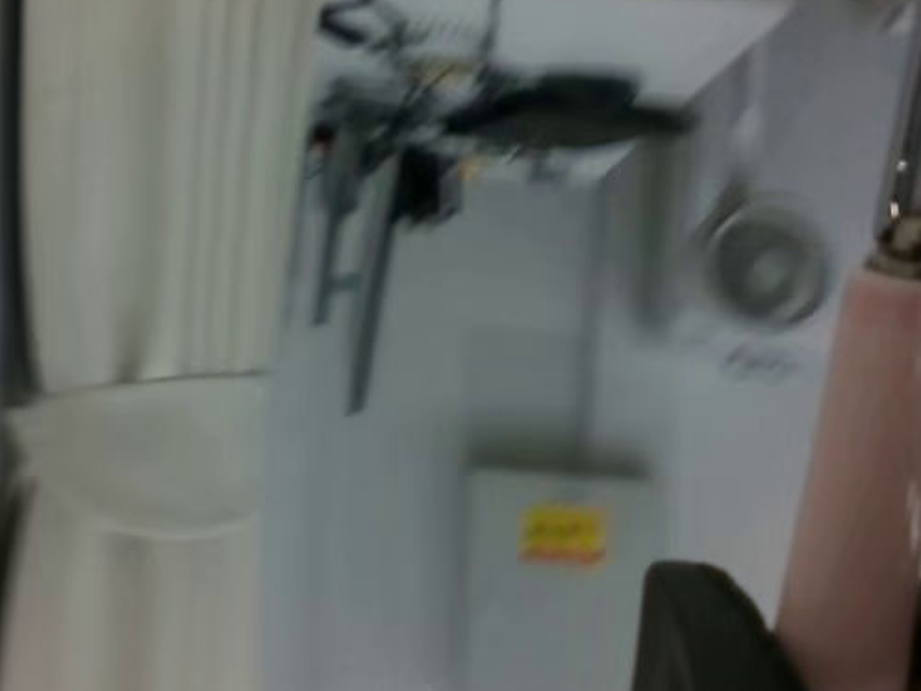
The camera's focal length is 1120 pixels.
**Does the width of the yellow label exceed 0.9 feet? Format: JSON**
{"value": false}

